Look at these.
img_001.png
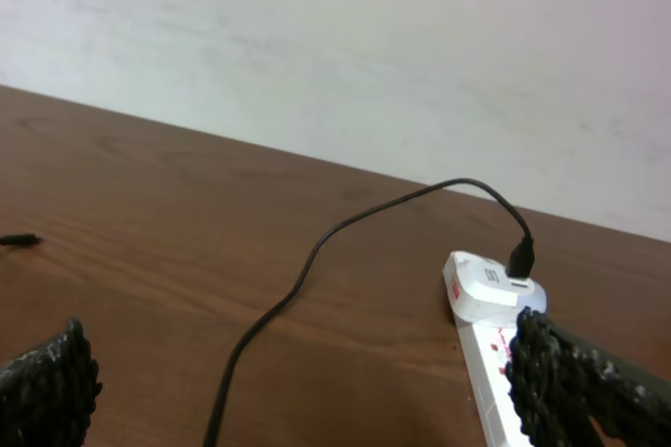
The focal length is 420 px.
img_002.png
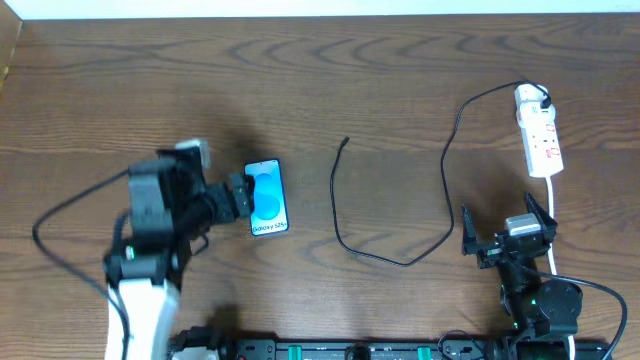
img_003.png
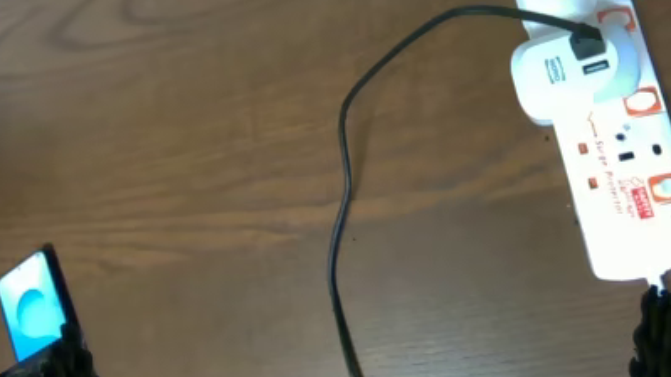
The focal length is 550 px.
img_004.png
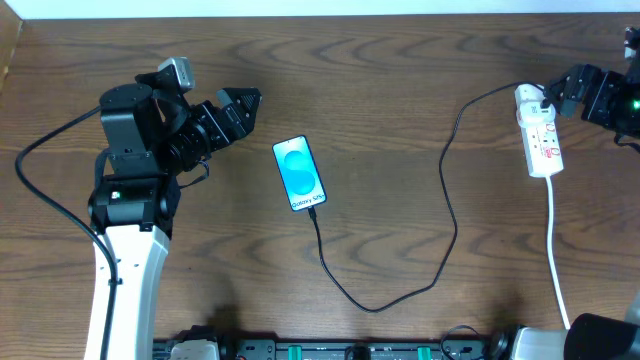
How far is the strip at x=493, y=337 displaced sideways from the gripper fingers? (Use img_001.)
right: 0.149 m
